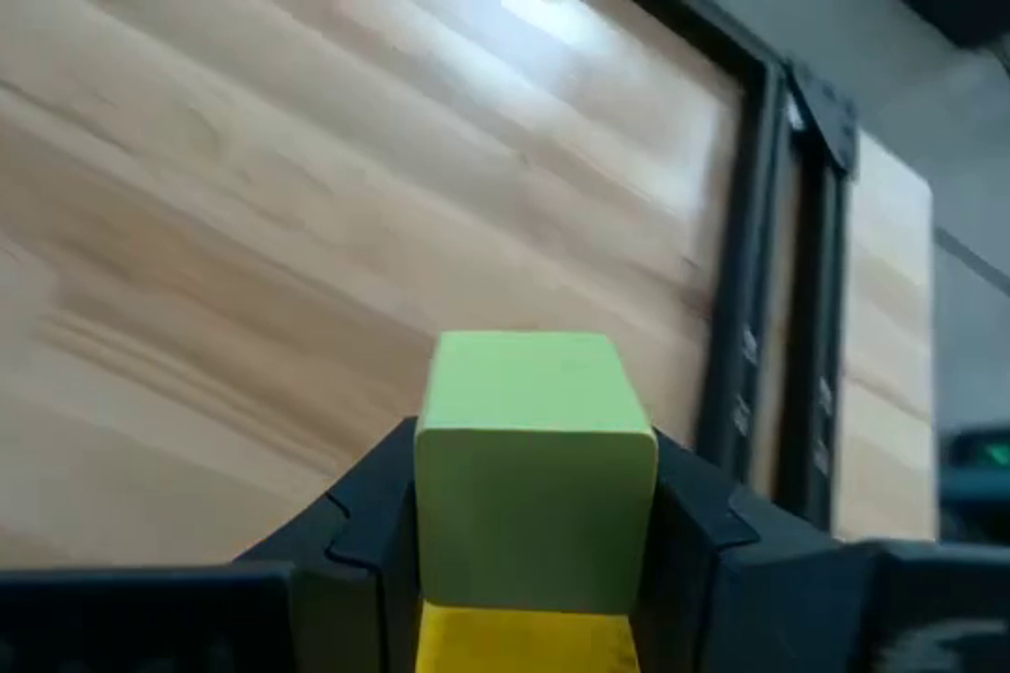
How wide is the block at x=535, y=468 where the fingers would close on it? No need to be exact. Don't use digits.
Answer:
Thirty millimetres.
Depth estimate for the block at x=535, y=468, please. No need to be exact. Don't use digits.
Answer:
Seventy-seven millimetres.
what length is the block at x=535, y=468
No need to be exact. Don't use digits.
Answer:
Forty-two millimetres.
